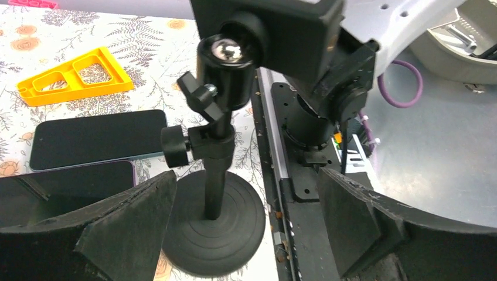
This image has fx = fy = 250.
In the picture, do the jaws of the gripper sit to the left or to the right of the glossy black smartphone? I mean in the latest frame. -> right
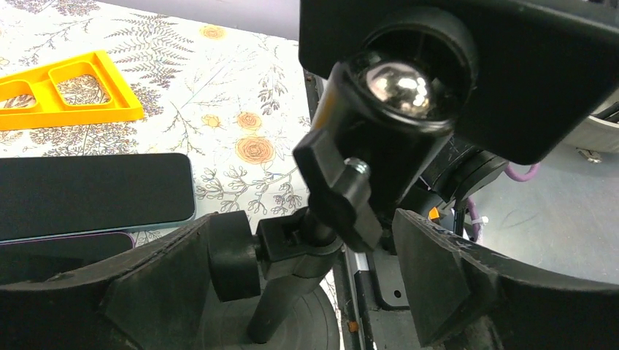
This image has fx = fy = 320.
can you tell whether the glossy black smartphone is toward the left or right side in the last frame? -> left
